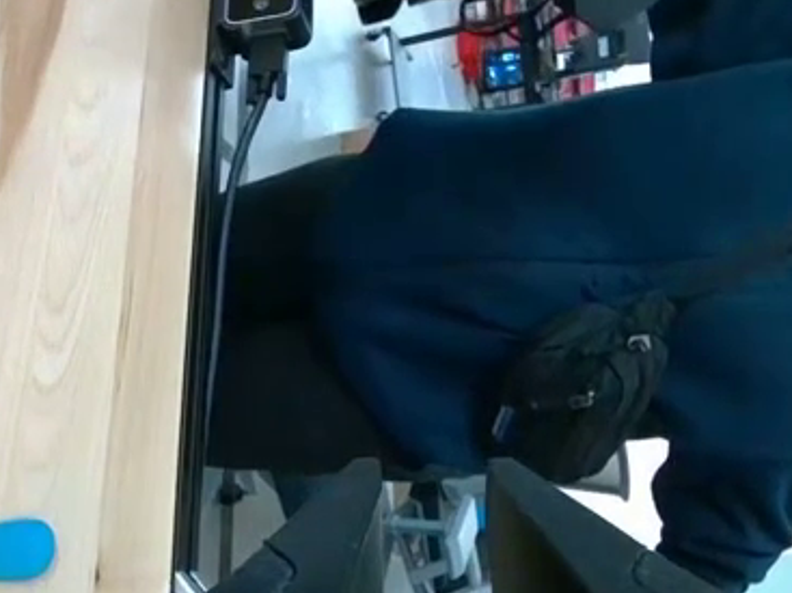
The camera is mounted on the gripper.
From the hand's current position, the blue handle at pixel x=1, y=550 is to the left.
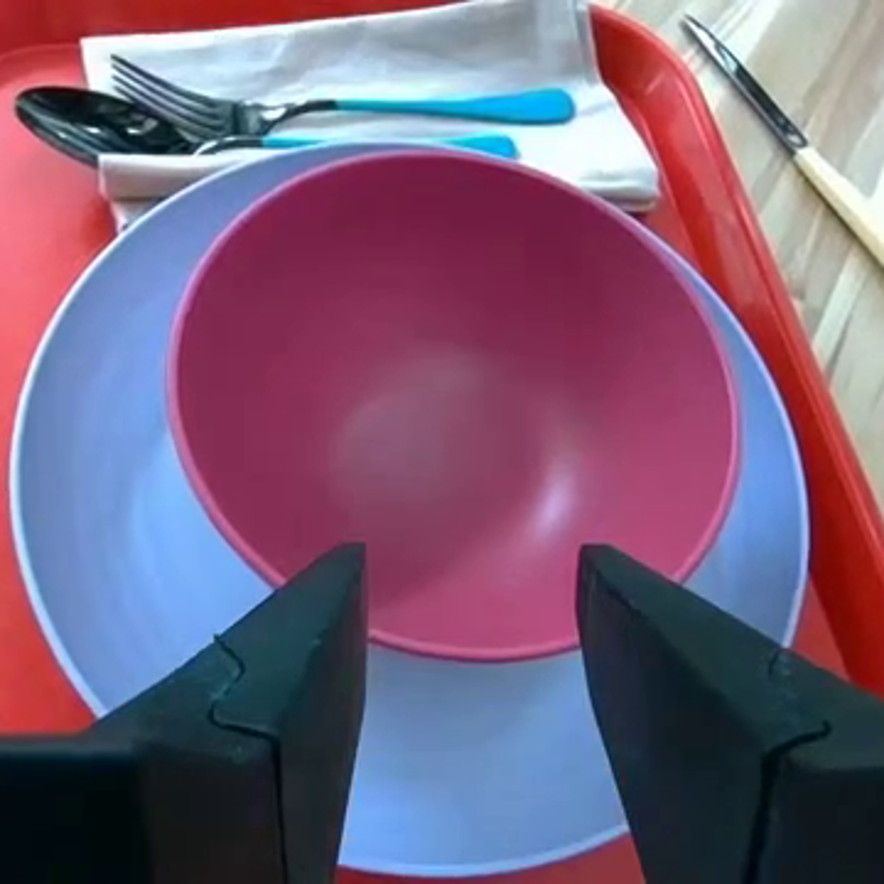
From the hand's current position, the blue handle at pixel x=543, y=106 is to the right.
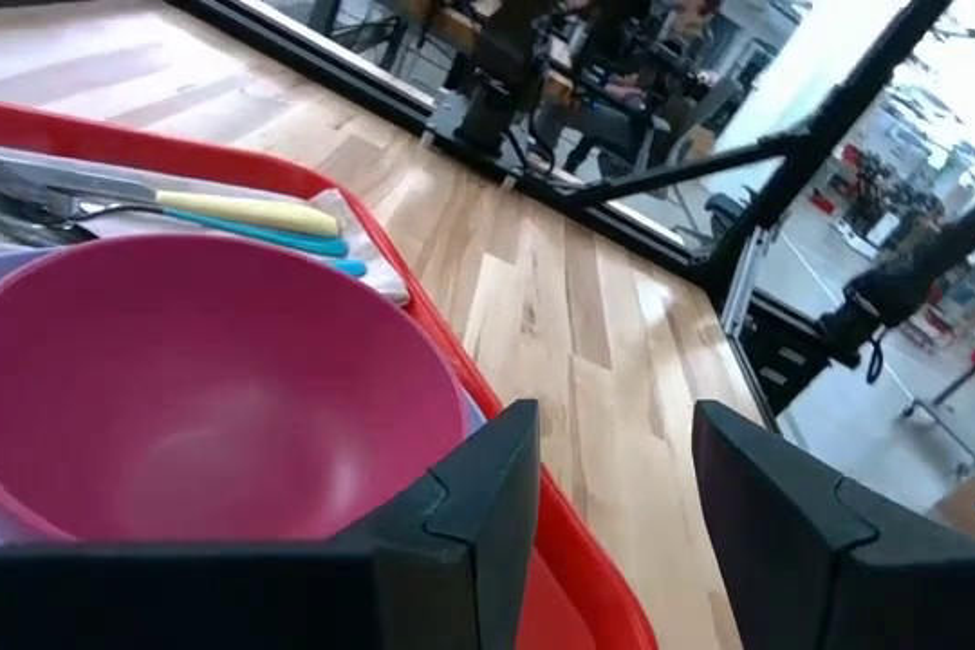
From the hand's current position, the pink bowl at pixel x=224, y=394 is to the left.
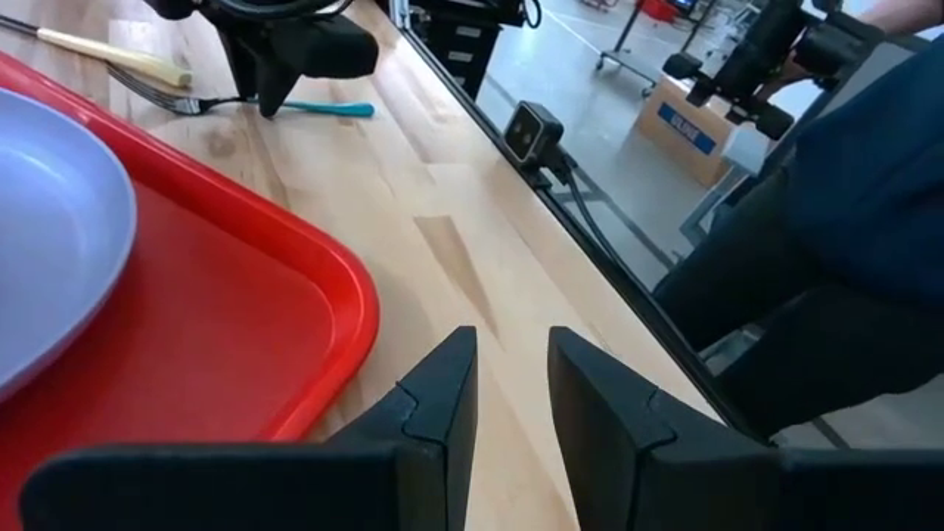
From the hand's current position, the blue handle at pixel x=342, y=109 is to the left.
